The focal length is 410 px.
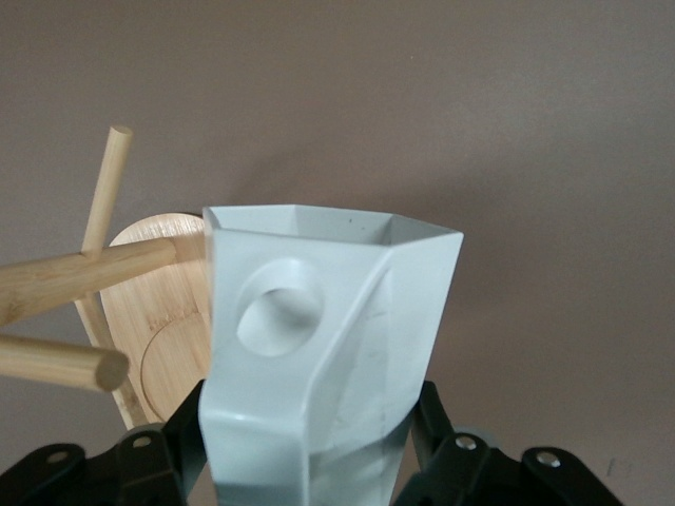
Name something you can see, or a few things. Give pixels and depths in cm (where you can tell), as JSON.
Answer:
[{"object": "rack", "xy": [99, 307]}, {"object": "cup", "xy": [326, 348], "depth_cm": 9.7}, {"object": "handle", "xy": [280, 313], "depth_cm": 10.4}]

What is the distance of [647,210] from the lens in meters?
0.40

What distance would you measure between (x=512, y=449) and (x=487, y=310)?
0.489 feet

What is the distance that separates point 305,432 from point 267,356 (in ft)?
0.06

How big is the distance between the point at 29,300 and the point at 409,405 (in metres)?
0.16

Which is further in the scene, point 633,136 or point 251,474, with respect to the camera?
point 633,136

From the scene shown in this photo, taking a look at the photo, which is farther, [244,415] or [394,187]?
[394,187]

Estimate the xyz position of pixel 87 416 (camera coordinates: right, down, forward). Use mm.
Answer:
(-235, 148, 376)

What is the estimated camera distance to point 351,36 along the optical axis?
0.36m

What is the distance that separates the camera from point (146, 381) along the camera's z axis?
368 millimetres

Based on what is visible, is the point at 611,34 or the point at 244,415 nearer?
the point at 244,415

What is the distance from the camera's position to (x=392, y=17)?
357 mm

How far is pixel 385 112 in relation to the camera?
0.37 meters

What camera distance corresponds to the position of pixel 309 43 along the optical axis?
354 mm

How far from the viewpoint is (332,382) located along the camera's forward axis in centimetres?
10.1

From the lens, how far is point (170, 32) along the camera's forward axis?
1.129ft

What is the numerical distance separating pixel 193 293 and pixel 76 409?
15.8 cm

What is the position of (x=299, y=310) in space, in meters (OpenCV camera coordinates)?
(-0.011, 0.013, 0.104)
